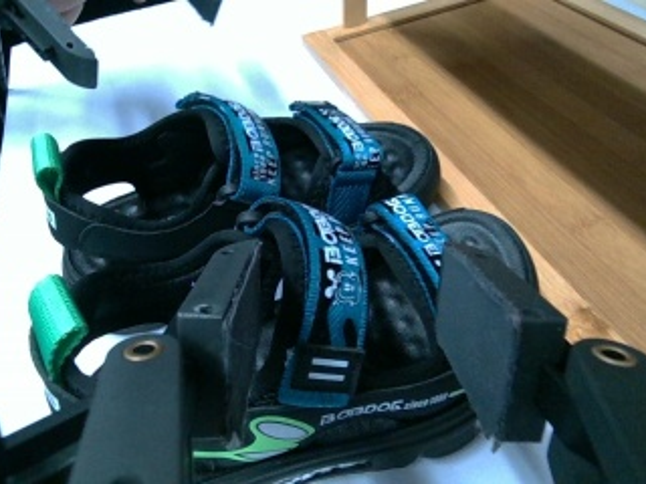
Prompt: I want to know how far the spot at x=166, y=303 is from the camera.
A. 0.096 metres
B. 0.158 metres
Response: B

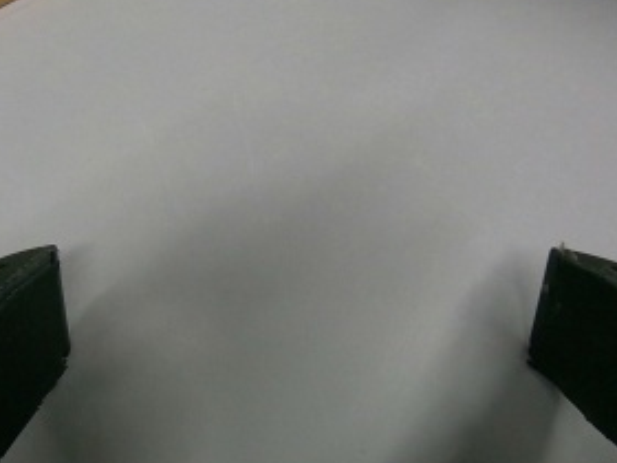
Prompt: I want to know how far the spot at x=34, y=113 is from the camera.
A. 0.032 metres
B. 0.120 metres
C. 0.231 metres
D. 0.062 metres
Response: B

